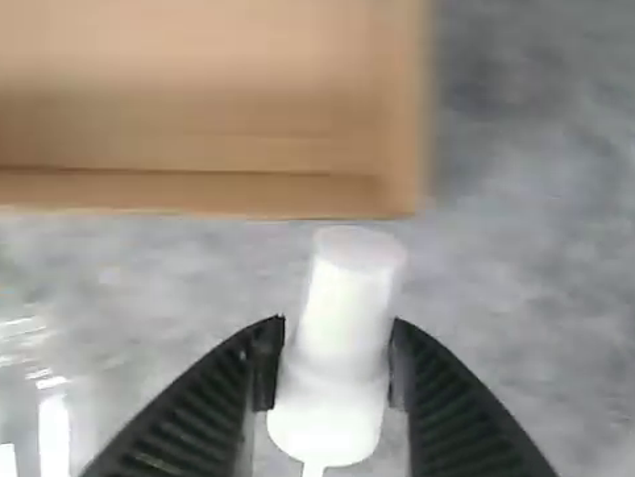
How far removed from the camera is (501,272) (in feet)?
0.585

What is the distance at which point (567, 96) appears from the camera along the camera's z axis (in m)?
0.162

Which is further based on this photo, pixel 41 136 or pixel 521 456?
pixel 41 136

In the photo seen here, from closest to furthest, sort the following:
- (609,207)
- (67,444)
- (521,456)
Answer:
(521,456)
(609,207)
(67,444)

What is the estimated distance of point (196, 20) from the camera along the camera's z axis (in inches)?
6.79

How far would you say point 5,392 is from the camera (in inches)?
8.53

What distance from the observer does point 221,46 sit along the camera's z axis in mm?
173

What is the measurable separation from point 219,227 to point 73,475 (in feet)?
0.364

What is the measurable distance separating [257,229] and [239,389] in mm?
84

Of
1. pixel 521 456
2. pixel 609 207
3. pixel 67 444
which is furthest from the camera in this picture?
pixel 67 444

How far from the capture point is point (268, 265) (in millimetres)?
190

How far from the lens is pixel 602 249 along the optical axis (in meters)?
0.171

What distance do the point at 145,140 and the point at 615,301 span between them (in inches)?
5.93

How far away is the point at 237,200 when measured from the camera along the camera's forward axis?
162mm

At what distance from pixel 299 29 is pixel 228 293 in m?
0.084

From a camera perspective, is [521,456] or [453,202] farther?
[453,202]

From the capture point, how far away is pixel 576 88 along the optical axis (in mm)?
161

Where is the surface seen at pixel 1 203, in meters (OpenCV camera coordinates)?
(-0.084, -0.009, 0.167)

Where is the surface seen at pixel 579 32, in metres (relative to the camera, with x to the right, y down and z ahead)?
(0.071, -0.056, 0.157)

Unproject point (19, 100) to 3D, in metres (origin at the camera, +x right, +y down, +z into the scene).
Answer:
(-0.089, -0.041, 0.186)

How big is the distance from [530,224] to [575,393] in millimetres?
58

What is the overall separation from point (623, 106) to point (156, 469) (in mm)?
148

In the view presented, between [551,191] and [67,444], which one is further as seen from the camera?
[67,444]
